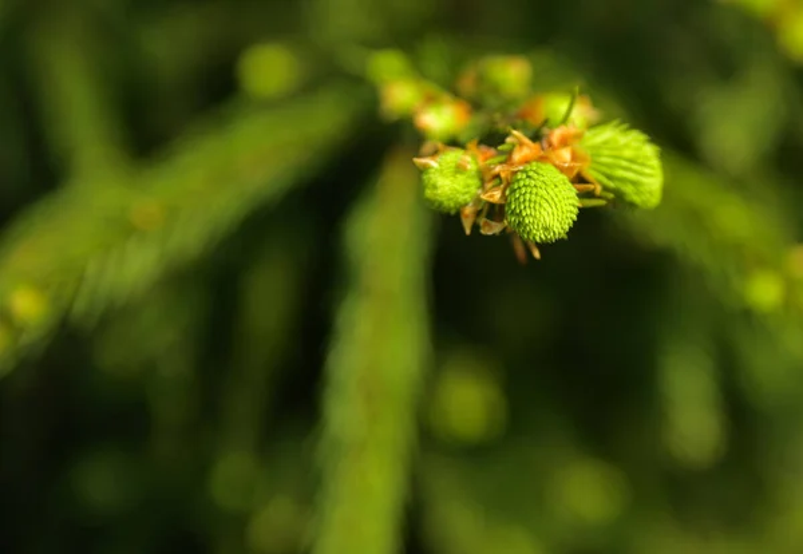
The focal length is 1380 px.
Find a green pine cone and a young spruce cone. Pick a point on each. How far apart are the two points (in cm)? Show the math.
Green pine cone: pixel (625, 163), depth ≈ 20.0 cm
Young spruce cone: pixel (541, 204), depth ≈ 18.0 cm
Difference in the image plane ≈ 1.6 cm
Depth difference = 20.0 − 18.0 = 2.0 cm
Distance = √(difference in the image plane² + depth difference²) = √(1.6² + 2.0²) = 2.6 cm
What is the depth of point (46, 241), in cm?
23.8
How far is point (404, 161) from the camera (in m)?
0.25
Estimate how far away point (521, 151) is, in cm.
18.9
